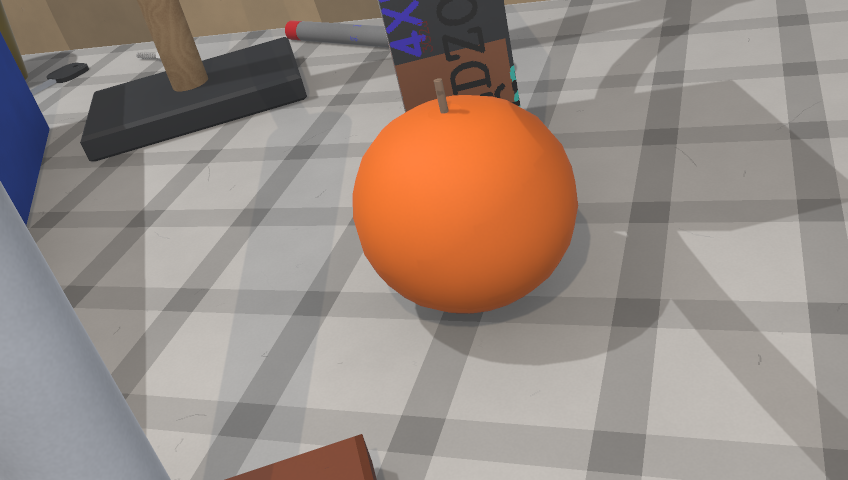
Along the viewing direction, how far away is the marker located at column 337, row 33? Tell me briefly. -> Approximately 50cm.
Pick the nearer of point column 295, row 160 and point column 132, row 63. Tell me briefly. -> Closer: point column 295, row 160
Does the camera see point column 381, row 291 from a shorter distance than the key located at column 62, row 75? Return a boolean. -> true
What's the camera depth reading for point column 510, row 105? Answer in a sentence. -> The depth is 25cm.
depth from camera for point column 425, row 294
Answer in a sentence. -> That's 25cm.
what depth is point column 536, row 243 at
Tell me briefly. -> Roughly 24cm.
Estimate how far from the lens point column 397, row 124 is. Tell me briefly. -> Approximately 25cm.
